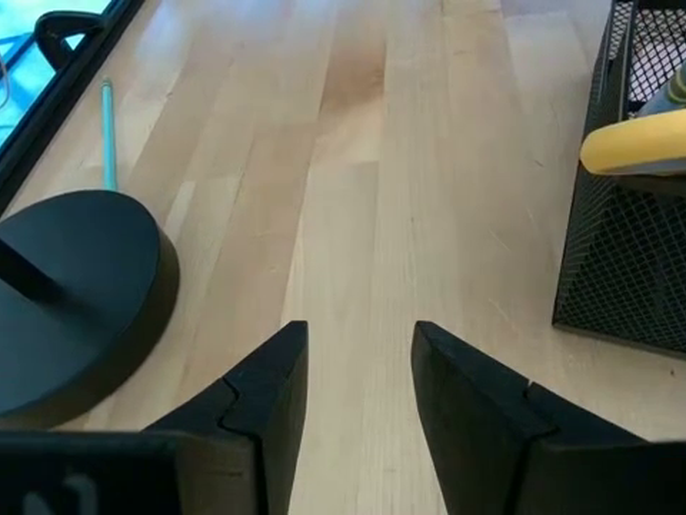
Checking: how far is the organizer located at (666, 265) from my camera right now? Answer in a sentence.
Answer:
From the lens, the organizer located at (666, 265) is about 0.159 meters away.
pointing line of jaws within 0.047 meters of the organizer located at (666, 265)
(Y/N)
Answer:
N.
